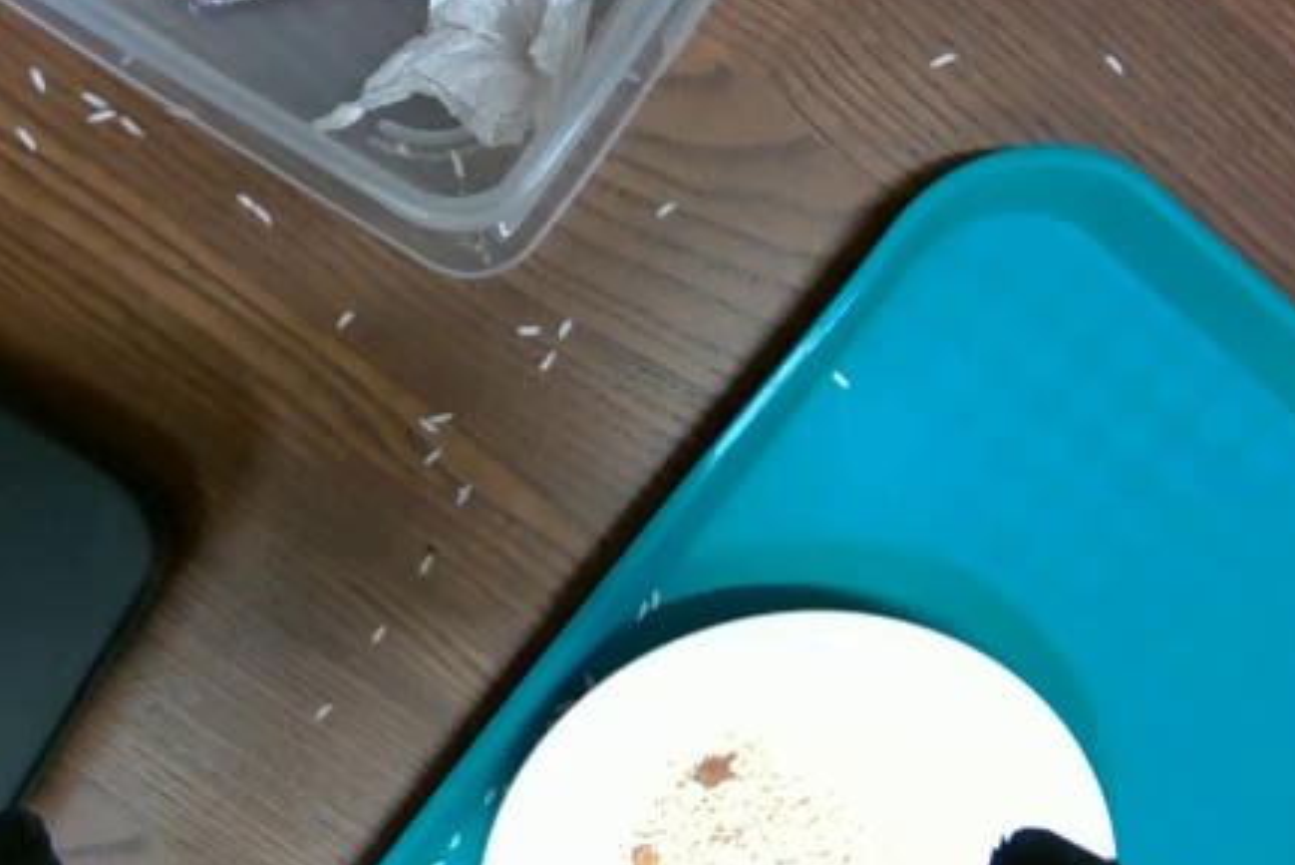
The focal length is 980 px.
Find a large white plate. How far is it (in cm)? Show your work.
Position in the image: (865, 695)
Edge pixels: (494, 835), (1111, 835)
Apparent span = 1111 - 494 = 617 px
True span ~ 17.8 cm
Depth = focal length * true span / apparent span = 980 * 17.8 / 617 = 28.3 cm
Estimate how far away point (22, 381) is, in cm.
27.2
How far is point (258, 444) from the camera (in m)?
0.28
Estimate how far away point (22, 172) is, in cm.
26.0
